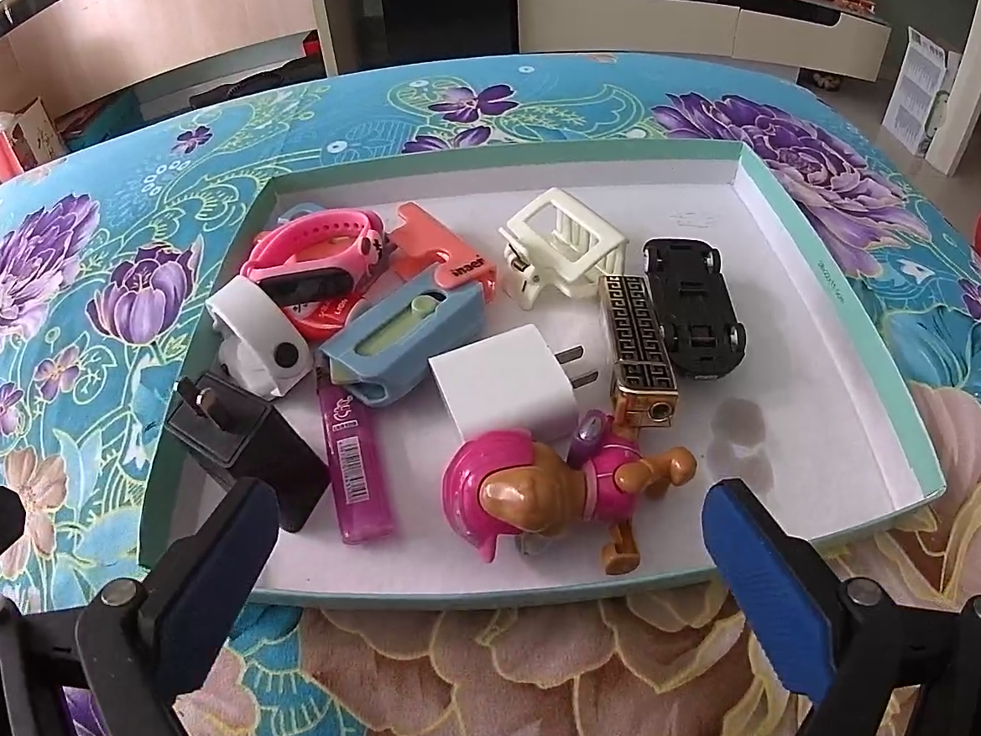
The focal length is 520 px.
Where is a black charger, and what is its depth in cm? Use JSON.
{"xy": [253, 441], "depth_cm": 14.4}
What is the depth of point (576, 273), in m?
0.211
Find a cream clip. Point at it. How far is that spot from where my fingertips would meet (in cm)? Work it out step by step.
Where the fingertips would meet: at (491, 478), depth ≈ 12.9 cm
Cream clip: at (559, 245), depth ≈ 22.4 cm
Ahead = object depth − fingertip depth = 22.4 − 12.9 = 9.5 cm
Right of the fingertips ≈ 3.1 cm
Down from the fingertips ≈ -7.7 cm
Total distance = √(ahead² + right² + down²) = √(9.5² + 3.1² + (-7.7)²) = 12.6 cm
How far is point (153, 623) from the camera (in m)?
0.058
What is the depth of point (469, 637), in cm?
14.8
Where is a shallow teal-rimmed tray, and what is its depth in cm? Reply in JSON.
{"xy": [839, 296], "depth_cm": 19.8}
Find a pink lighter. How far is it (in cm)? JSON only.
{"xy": [355, 457], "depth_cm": 17.9}
